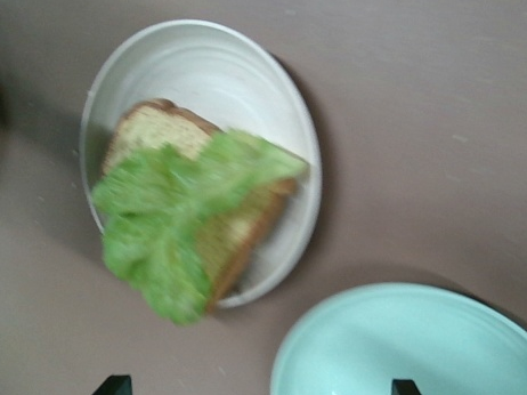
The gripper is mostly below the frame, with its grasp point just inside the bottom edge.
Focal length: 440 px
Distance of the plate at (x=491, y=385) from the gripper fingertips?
17.8 centimeters in a straight line.
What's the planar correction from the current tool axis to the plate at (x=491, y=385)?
You'd move 13.5 centimeters right and 5.1 centimeters down.
